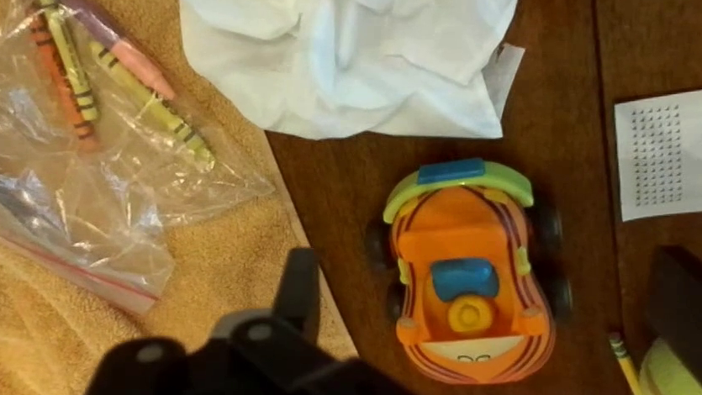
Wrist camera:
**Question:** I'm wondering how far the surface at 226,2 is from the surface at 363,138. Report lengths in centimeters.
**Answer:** 9.8 cm

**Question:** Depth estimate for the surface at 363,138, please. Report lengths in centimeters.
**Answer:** 32.4 cm

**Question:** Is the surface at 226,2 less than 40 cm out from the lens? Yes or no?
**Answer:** yes

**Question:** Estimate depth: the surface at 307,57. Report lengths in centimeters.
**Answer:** 26.9 cm

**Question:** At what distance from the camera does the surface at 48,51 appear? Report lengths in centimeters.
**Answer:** 33.3 cm

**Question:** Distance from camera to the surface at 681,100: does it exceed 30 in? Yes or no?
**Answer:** no

